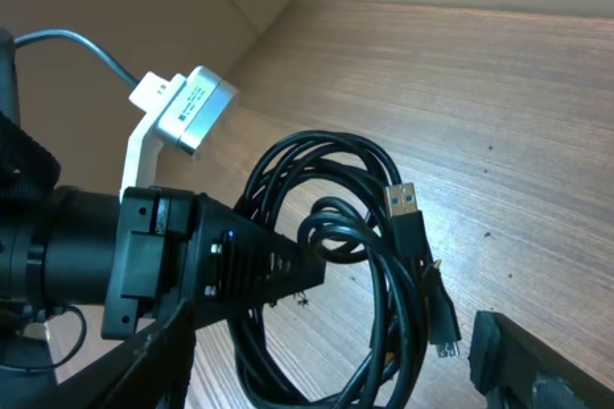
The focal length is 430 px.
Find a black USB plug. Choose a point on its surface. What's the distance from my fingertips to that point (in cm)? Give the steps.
Where the fingertips would meet: pixel (337, 331), depth ~ 9.5 cm
Black USB plug: pixel (400, 195), depth ~ 19.2 cm
Forward = object depth - fingertip depth = 19.2 - 9.5 = 9.7 cm
Right of the fingertips ~ 2.8 cm
Down from the fingertips ~ -2.5 cm
Distance = sqrt(forward**2 + right**2 + down**2) = sqrt(9.7**2 + 2.8**2 + (-2.5)**2) = 10.4 cm
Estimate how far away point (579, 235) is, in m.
0.369
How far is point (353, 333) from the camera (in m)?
0.430
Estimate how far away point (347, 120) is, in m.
0.612
